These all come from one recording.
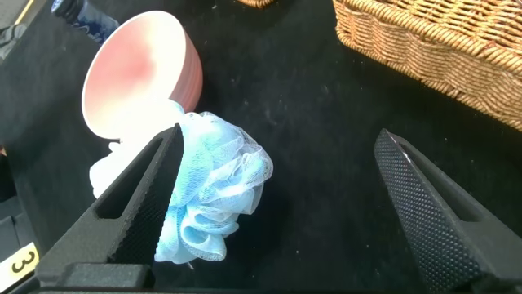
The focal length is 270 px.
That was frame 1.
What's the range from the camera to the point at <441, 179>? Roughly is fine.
approx. 3 inches
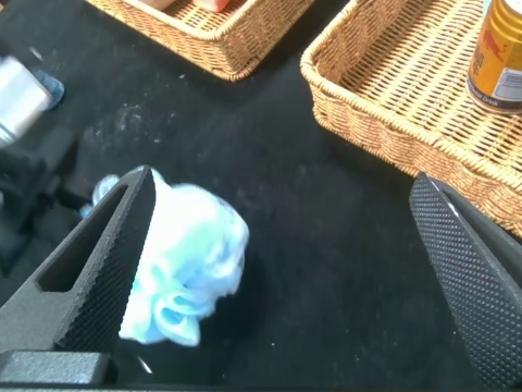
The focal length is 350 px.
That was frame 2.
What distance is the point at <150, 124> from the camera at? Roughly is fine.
approx. 17 inches
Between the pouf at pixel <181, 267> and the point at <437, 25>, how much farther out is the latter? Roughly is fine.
approx. 4 inches
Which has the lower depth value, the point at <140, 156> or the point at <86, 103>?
the point at <140, 156>
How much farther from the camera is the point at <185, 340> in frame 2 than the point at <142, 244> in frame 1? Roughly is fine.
6 inches
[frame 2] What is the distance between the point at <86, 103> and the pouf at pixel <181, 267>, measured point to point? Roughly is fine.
approx. 13 inches
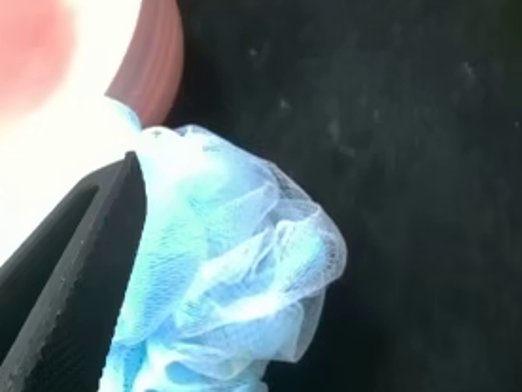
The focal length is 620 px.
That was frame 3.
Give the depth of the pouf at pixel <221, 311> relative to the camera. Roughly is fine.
approx. 8 inches
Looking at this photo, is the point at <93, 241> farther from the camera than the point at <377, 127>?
no
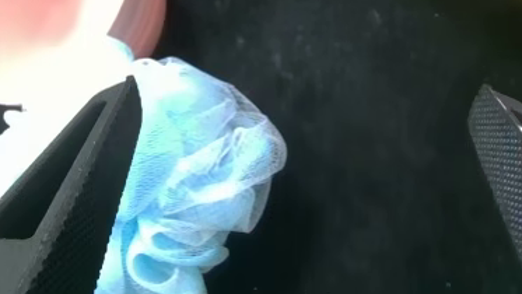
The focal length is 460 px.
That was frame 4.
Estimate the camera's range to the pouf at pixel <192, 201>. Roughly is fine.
approx. 8 inches
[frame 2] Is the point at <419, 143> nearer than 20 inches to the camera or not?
yes
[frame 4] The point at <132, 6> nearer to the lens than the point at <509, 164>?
no
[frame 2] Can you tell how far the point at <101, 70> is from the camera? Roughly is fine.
approx. 19 inches
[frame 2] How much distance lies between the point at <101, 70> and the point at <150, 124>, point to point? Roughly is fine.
approx. 6 inches
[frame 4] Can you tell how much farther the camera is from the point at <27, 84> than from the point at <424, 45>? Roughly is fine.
approx. 3 inches
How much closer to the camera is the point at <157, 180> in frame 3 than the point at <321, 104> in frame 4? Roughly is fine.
2 inches
